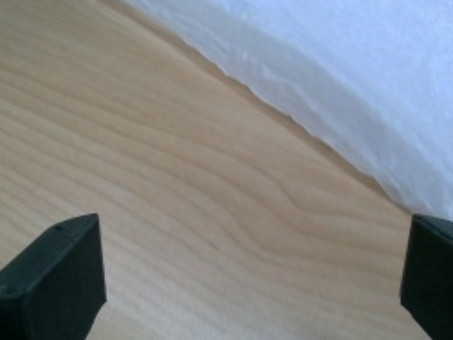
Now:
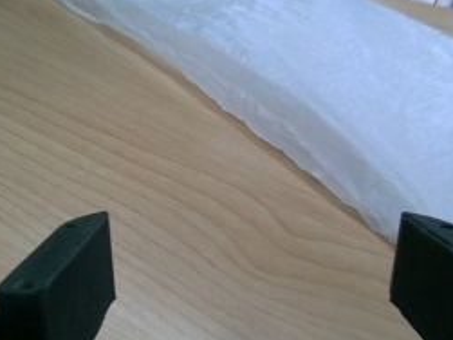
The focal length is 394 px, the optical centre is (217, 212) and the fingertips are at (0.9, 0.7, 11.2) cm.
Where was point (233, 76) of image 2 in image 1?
[234, 36]
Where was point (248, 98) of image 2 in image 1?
[251, 60]
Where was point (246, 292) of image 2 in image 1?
[250, 275]
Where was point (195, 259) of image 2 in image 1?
[195, 241]
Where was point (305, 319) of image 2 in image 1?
[317, 304]
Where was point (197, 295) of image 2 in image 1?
[197, 281]
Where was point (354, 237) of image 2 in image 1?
[371, 210]
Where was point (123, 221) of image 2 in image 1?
[116, 201]
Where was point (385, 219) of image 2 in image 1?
[406, 189]
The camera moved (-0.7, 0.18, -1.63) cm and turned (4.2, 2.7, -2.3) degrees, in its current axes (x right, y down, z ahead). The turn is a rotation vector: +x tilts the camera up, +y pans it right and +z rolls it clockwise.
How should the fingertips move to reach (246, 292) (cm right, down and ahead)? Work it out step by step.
Same point in image 1: (250, 275)
Lens distortion: small
Corrected for the turn = (250, 275) rotated by (-4.2, -2.7, 2.3) degrees = (229, 306)
Parallax in x = 229 - 246 = -17 px
Pixels from centre = 229 - 217 = 12 px
Depth = (focal length * move right - pixels from centre * move ahead) / parallax = (394 * (-0.7) - 12 * (-1.63)) / (-17) = (-275.8 - (-19.56)) / (-17) = -256.24 / (-17) = 15.1 cm
Right of the camera = (x - centre x) * depth / focal length = (246 - 217) * 15.1 / 394 = 1.1 cm
Down from the camera = (y - centre y) * depth / focal length = (292 - 212) * 15.1 / 394 = 3.1 cm
Offset = (right, down, depth) - fingertips = (1.1, 3.1, 15.1) - (0.9, 0.7, 11.2) = (0.2, 2.4, 3.9) cm
Between the fingers? no
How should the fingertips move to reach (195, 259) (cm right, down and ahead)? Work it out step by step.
Same point in image 1: (195, 241)
Lens distortion: small
Corrected for the turn = (195, 241) rotated by (-4.2, -2.7, 2.3) degrees = (174, 269)
Parallax in x = 174 - 195 = -21 px
Pixels from centre = 174 - 217 = -43 px
Depth = (focal length * move right - pixels from centre * move ahead) / parallax = (394 * (-0.7) - (-43) * (-1.63)) / (-21) = (-275.8 - 70.09) / (-21) = -345.89 / (-21) = 16.5 cm
Right of the camera = (x - centre x) * depth / focal length = (195 - 217) * 16.5 / 394 = -0.9 cm
Down from the camera = (y - centre y) * depth / focal length = (259 - 212) * 16.5 / 394 = 2.0 cm
Offset = (right, down, depth) - fingertips = (-0.9, 2.0, 16.5) - (0.9, 0.7, 11.2) = (-1.8, 1.3, 5.3) cm
Between the fingers? no
